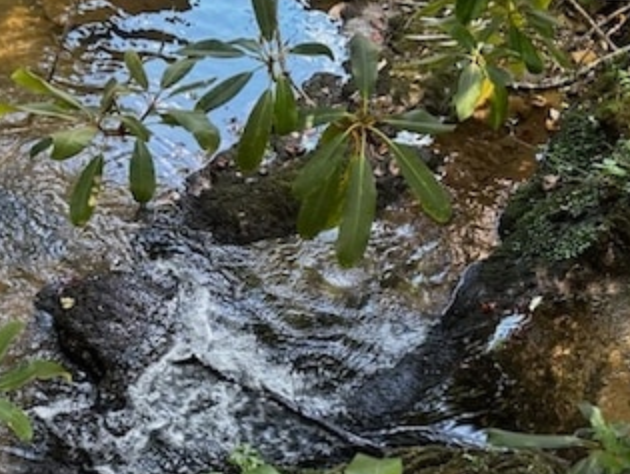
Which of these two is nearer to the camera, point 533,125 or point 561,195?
point 561,195

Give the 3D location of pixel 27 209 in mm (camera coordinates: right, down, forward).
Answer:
(-1299, -126, 3739)

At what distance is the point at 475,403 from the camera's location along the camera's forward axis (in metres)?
3.17

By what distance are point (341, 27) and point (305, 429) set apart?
3089 millimetres

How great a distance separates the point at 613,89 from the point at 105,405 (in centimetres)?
276

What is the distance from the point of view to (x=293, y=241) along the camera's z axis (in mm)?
3885

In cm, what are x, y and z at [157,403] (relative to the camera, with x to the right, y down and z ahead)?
(-59, 62, 313)

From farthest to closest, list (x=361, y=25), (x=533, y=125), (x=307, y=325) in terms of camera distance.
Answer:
(x=361, y=25), (x=533, y=125), (x=307, y=325)

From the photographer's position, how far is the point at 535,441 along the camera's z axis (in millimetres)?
1457

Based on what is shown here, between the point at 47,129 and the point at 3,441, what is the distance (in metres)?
2.05

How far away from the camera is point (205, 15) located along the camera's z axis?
5469 mm

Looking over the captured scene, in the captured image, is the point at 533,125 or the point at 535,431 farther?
the point at 533,125

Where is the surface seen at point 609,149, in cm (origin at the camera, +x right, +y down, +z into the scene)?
(127, -38, 386)

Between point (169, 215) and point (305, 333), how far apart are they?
3.03 feet

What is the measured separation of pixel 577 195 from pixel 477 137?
98cm

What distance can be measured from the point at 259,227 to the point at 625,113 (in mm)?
1698

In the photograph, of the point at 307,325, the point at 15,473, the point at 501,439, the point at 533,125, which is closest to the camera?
the point at 501,439

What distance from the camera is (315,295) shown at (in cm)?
367

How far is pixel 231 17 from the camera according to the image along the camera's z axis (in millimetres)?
5493

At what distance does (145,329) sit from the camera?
3343 mm

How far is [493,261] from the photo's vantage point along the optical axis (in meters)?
3.70

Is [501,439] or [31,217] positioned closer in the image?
[501,439]

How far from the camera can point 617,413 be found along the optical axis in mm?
2727
